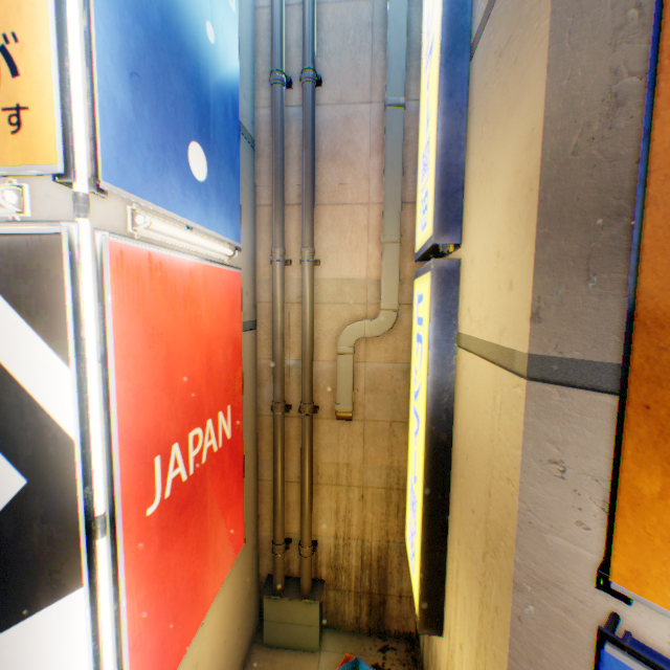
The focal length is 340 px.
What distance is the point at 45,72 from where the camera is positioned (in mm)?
2074

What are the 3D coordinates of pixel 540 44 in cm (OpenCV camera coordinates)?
(124, -174, 201)

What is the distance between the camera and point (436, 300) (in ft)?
12.4

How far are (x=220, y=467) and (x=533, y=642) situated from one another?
3609mm

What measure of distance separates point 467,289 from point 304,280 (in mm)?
2753

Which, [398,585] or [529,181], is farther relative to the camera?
[398,585]

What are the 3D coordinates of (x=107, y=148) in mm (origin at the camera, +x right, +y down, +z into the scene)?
(-1655, -1359, 2436)

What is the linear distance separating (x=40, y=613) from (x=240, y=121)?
5762 mm

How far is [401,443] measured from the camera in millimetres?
5859

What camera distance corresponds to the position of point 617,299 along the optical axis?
175 centimetres

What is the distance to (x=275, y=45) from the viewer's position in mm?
5129

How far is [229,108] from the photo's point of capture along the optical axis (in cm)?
447

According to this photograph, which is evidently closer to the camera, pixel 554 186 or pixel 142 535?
pixel 554 186

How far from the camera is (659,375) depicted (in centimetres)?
148

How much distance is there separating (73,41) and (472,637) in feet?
18.1

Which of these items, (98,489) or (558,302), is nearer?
(558,302)

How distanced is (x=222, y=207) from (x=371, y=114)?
3.01 m

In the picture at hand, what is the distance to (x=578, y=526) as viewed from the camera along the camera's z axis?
1.93 meters

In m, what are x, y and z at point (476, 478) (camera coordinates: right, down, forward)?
(1.27, 1.29, 3.00)

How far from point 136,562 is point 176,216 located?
315 centimetres

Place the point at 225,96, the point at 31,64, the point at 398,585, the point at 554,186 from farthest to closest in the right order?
the point at 398,585 > the point at 225,96 > the point at 31,64 > the point at 554,186

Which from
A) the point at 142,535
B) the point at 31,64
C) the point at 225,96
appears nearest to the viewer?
the point at 31,64

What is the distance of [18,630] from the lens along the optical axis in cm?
248
